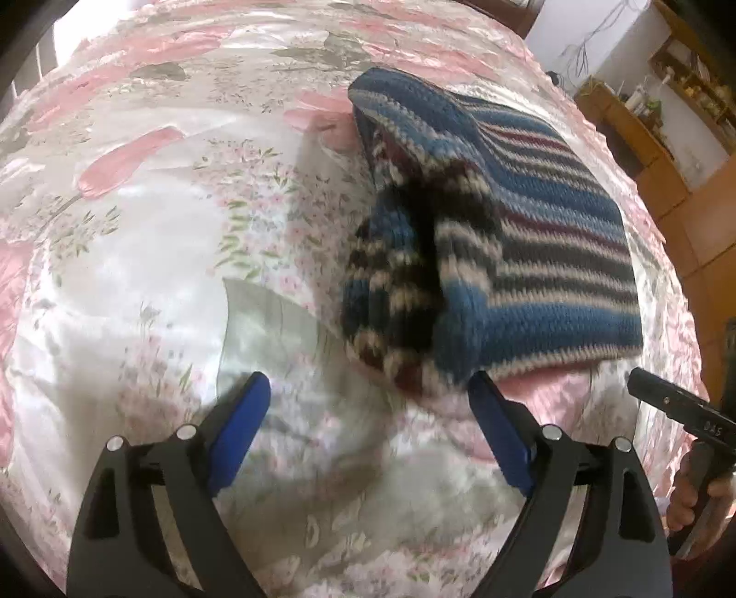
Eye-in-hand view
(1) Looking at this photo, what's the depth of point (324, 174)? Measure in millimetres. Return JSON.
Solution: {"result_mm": 190}
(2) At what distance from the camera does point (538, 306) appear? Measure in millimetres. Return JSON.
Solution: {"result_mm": 135}
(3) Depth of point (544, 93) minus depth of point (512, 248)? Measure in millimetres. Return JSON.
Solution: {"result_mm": 395}
